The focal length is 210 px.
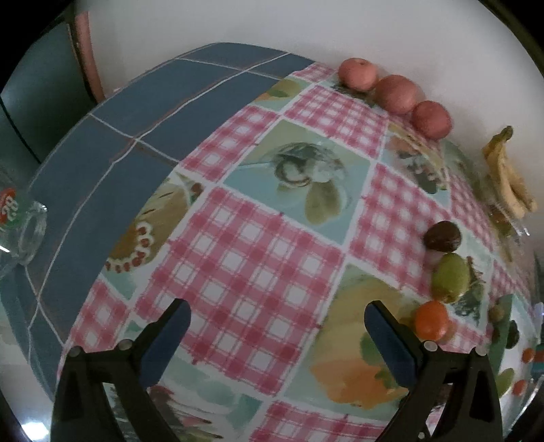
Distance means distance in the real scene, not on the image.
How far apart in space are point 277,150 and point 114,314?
21.2 centimetres

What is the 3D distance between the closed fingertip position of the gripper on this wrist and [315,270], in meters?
0.04

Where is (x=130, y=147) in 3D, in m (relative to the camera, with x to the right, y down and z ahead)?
(-0.167, -0.105, 0.181)

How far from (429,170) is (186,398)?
37.0cm

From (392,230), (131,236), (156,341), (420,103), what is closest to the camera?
(156,341)

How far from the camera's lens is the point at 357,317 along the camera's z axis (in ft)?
0.48

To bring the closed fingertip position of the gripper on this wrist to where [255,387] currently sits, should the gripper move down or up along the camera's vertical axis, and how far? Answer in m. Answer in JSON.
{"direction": "down", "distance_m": 0.069}

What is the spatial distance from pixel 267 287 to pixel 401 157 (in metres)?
0.23

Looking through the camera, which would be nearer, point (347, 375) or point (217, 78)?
point (347, 375)

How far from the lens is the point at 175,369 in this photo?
11.5 centimetres

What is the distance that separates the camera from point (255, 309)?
140mm

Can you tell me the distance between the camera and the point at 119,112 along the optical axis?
0.673 feet

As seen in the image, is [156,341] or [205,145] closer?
[156,341]

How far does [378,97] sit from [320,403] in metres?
0.42

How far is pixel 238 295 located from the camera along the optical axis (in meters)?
0.14

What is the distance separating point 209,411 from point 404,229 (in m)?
0.23

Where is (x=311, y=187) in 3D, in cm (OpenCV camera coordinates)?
(3.3, -4.7, 18.5)

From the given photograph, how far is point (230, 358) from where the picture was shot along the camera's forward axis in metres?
0.12

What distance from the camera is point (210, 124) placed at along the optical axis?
0.669 feet

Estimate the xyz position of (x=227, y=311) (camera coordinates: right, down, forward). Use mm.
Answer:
(-34, 50, 137)

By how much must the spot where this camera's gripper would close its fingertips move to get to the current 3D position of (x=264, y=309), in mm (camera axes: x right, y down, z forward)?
(-8, 15, 10)

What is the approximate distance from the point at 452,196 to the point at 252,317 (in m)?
0.30

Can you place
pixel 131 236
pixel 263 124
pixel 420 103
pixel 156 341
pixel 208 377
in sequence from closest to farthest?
pixel 156 341 < pixel 208 377 < pixel 131 236 < pixel 263 124 < pixel 420 103

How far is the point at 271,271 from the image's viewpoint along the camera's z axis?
15.2cm

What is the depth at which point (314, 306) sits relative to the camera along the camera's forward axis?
0.480 ft

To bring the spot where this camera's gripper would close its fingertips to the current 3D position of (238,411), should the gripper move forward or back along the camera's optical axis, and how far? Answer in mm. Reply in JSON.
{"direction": "back", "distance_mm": 21}

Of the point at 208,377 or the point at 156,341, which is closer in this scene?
the point at 156,341
